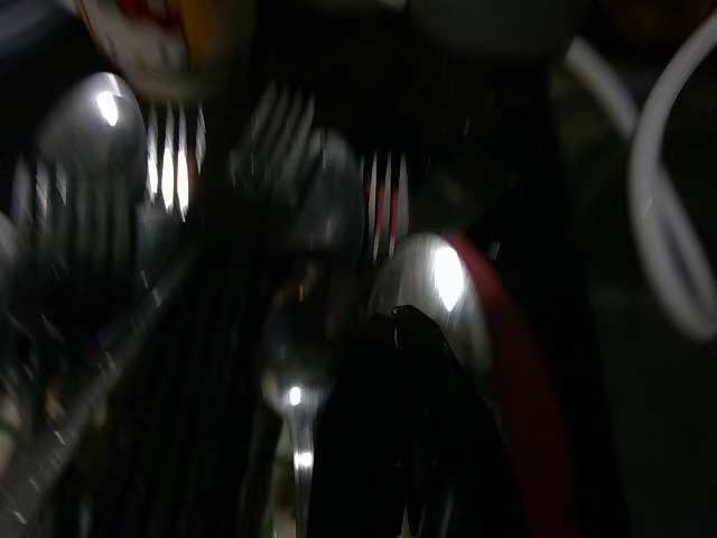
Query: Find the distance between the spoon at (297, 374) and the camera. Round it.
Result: 13cm
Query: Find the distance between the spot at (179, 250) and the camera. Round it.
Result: 14cm
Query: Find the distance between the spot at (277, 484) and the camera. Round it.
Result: 12cm
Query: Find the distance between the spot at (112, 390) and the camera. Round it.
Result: 12cm
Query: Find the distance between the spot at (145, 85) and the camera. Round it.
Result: 21cm
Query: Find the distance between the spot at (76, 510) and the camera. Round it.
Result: 11cm
